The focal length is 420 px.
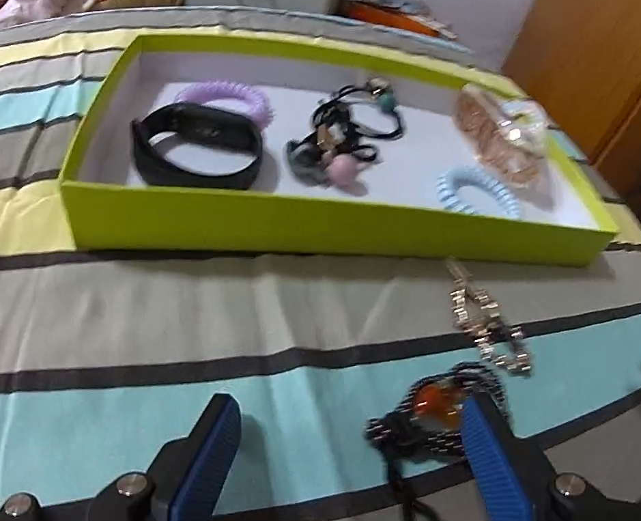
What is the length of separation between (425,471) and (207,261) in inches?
4.42

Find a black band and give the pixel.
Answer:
(195, 156)

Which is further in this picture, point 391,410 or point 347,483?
point 391,410

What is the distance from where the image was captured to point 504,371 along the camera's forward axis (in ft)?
0.52

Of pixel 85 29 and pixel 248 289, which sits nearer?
pixel 248 289

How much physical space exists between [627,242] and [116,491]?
1.124 feet

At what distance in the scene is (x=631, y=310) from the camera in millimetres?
210

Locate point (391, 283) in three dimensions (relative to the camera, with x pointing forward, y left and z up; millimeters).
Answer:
(176, -30, -10)

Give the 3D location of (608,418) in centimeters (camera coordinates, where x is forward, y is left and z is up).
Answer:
(15.4, -13.6, -7.3)

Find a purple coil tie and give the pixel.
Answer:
(226, 90)

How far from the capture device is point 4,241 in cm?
14.2

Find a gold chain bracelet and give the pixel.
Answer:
(485,324)

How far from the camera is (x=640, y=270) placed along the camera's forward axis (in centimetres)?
24.1

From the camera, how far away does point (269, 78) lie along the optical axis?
0.839 feet

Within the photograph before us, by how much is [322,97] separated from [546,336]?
0.20 m

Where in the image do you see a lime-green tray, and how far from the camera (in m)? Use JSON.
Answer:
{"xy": [328, 231], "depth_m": 0.163}

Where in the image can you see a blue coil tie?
[475, 194]

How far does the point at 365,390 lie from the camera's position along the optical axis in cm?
14.1

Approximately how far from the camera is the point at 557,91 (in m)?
0.88

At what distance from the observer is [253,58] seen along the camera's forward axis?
0.24 m

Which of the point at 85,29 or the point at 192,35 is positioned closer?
the point at 192,35

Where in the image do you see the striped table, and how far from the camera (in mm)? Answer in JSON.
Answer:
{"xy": [14, 341], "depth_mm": 119}

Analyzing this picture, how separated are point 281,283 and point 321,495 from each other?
8.1 cm
